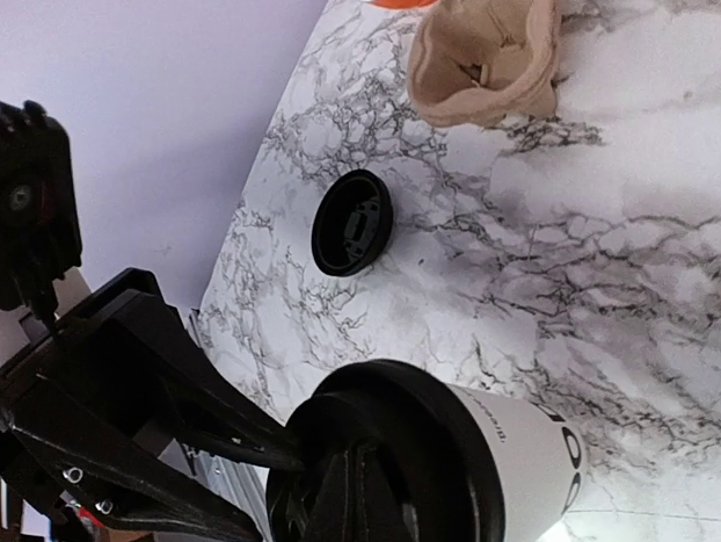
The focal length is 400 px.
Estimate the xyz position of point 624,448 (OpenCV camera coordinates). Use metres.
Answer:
(0.118, 0.079, 0.140)

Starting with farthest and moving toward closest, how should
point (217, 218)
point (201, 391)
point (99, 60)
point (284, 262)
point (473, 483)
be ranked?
point (217, 218) → point (99, 60) → point (284, 262) → point (201, 391) → point (473, 483)

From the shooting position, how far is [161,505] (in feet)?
0.34

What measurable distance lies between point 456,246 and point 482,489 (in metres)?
0.19

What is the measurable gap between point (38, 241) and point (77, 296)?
0.05 meters

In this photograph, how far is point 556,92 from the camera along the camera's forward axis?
0.21 m

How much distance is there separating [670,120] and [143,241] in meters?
0.71

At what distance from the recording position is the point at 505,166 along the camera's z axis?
0.23m

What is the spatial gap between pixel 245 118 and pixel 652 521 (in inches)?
28.27

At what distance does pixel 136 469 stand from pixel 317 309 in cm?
28.1

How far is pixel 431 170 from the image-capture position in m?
0.29

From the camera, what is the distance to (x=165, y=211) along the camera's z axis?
62.2 centimetres

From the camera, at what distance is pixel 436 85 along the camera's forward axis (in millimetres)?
235

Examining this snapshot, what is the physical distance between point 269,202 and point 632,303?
1.502 ft

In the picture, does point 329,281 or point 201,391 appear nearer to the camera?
point 201,391

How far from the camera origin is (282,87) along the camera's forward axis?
651mm

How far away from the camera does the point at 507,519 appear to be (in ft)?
0.28

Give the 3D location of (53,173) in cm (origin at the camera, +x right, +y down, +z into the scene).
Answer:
(-8.0, -2.5, 8.2)

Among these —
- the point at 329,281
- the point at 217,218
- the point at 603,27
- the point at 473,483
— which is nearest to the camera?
the point at 473,483

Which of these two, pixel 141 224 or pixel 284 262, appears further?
pixel 141 224

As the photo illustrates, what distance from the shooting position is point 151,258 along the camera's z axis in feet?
2.08

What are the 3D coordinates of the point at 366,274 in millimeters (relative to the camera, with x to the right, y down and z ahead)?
(5, 3, 317)

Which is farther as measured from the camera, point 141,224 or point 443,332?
point 141,224
